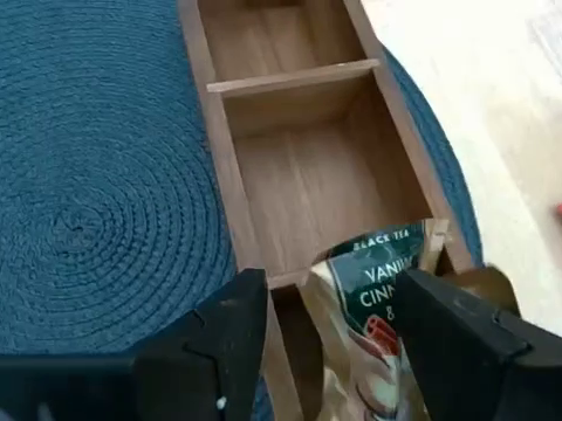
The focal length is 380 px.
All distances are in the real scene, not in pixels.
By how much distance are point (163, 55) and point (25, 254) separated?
121 mm

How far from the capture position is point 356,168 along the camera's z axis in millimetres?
186

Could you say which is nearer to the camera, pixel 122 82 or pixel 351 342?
pixel 351 342

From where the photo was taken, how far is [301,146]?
18.8 centimetres

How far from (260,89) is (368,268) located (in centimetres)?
8.4

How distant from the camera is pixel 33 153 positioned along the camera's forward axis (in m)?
0.185

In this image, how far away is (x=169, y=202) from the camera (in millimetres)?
182

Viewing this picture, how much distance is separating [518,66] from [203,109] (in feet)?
0.654

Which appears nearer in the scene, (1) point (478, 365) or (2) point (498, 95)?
(1) point (478, 365)

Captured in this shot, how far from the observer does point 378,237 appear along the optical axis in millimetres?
115

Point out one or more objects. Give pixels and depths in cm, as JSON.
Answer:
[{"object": "pale sachet", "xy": [378, 306], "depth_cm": 10.7}]

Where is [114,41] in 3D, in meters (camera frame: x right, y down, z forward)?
(-0.091, -0.092, 0.209)

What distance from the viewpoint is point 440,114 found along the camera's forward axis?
0.688 ft

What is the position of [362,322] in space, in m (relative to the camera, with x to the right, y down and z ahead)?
(0.023, 0.032, 0.106)

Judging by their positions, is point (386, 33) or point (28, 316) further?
point (386, 33)

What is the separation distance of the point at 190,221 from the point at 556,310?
0.181 metres

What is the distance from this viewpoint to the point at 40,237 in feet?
0.565

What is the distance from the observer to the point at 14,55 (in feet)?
0.663
